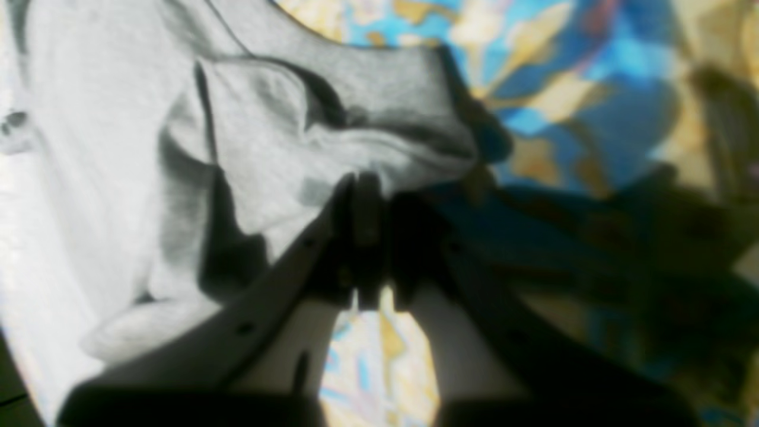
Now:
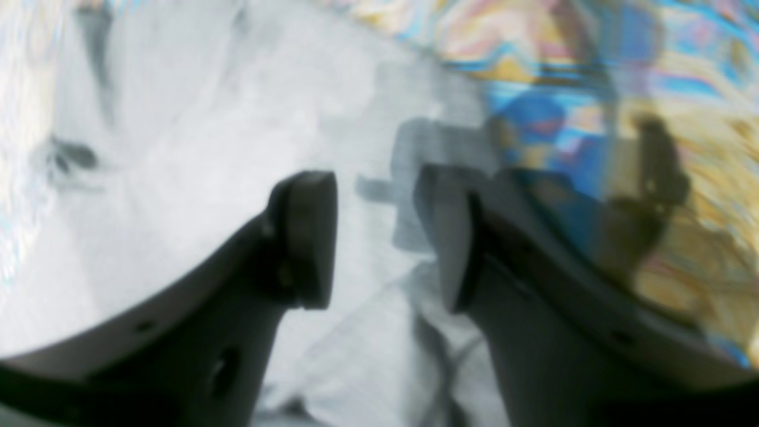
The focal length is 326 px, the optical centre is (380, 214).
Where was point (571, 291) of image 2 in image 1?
on the gripper
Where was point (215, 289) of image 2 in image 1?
on the gripper
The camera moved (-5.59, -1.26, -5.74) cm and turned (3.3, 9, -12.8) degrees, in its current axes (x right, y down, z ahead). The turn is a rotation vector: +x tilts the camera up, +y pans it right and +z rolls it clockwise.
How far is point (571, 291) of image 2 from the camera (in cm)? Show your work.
Match in image 1: it moves with the camera, so can't triangulate
Estimated depth ≈ 6.5 cm
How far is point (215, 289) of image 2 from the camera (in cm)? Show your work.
Match in image 1: it moves with the camera, so can't triangulate
Estimated depth ≈ 6.5 cm
